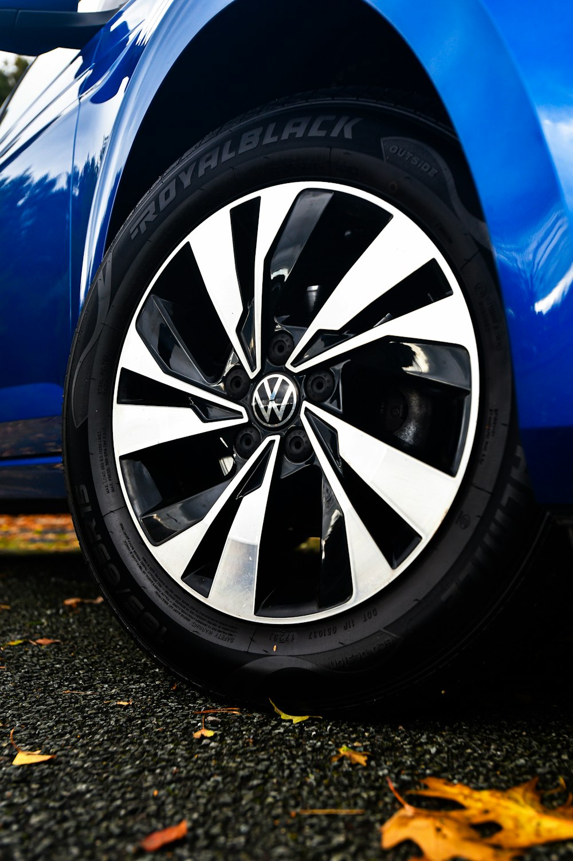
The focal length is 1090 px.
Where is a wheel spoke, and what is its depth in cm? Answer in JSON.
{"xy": [356, 534], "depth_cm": 106.8}
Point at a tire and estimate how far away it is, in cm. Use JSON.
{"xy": [301, 408], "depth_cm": 111.7}
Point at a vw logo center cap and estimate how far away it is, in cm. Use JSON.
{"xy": [274, 400], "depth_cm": 113.4}
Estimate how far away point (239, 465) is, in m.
1.154
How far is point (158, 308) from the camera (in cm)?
122.2
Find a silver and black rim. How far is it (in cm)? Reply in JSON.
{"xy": [294, 402], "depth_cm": 112.2}
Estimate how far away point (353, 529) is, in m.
1.071
